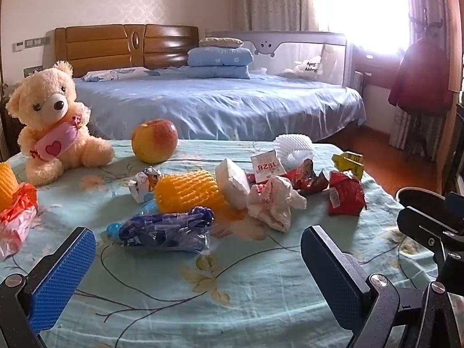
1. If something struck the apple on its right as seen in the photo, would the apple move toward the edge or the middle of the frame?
the edge
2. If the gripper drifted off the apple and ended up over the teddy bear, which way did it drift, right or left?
left
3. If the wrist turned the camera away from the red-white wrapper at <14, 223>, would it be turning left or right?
right
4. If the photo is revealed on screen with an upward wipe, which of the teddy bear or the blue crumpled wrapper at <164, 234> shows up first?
the blue crumpled wrapper
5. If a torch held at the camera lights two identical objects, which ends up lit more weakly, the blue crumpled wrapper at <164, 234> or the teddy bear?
the teddy bear
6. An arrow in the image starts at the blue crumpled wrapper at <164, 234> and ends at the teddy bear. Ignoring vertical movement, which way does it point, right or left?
left
